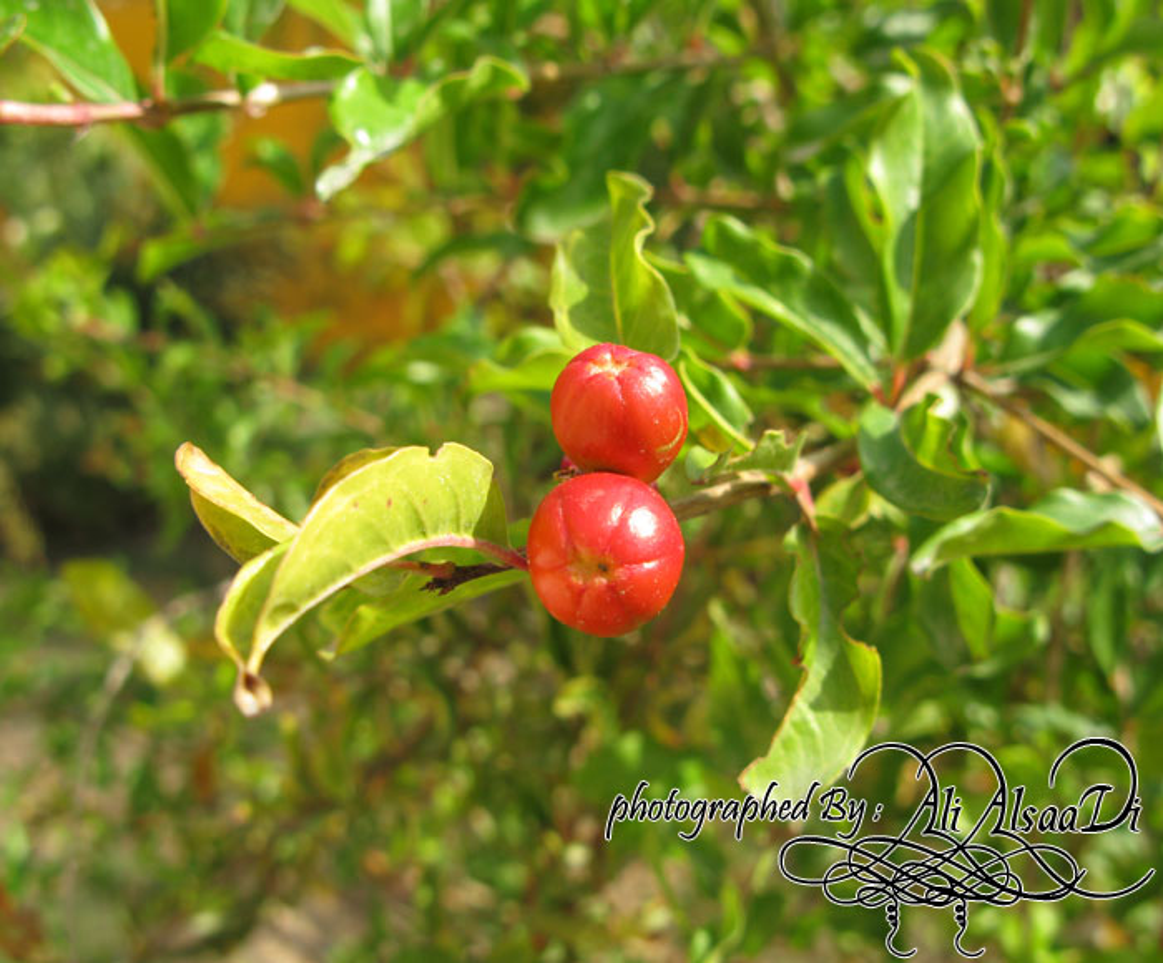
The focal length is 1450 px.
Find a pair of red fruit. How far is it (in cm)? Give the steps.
Location: (613, 493)
Endpoints: (597, 633), (623, 347)
Apparent size = sqrt((623 - 597)^2 + (633 - 347)^2) = 287 px
Actual size ≈ 2.9 cm
Depth = focal length * actual size / apparent size = 1450 * 2.9 / 287 = 14.7 cm
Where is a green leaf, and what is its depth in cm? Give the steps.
Location: (927, 208)
Endpoints: (924, 351), (927, 55)
Apparent size = sqrt((927 - 924)^2 + (351 - 55)^2) = 296 px
Actual size ≈ 4.2 cm
Depth = focal length * actual size / apparent size = 1450 * 4.2 / 296 = 20.6 cm
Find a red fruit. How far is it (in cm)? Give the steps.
Location: (605, 553)
Endpoints: (595, 472), (615, 635)
Apparent size = sqrt((615 - 595)^2 + (635 - 472)^2) = 164 px
Actual size ≈ 1.6 cm
Depth = focal length * actual size / apparent size = 1450 * 1.6 / 164 = 14.1 cm
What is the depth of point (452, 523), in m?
0.15
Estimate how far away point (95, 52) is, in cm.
19.7
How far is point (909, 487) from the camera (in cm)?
17.9
